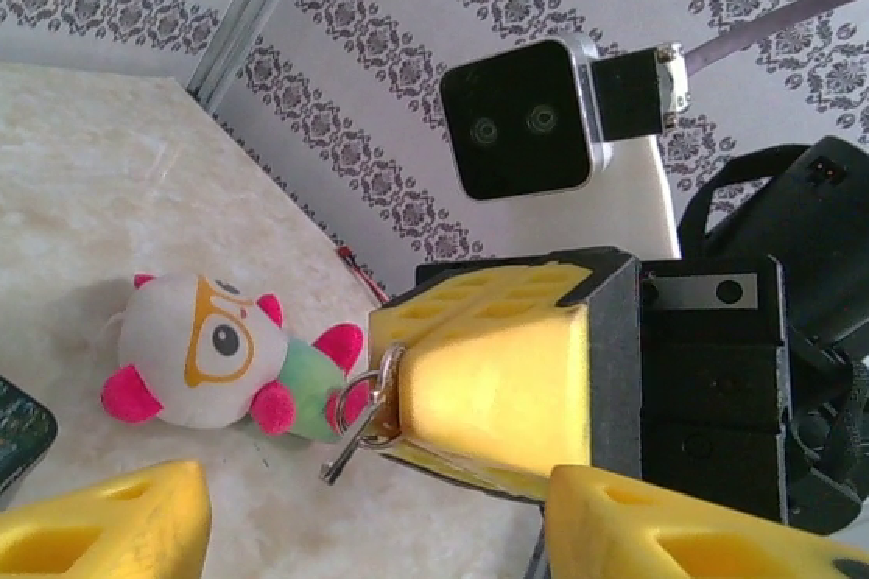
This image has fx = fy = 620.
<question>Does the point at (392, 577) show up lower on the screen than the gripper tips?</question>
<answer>yes</answer>
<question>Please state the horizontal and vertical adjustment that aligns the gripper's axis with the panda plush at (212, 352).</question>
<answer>10.6 cm to the left, 14.9 cm down</answer>
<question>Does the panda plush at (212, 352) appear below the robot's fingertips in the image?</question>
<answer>no</answer>
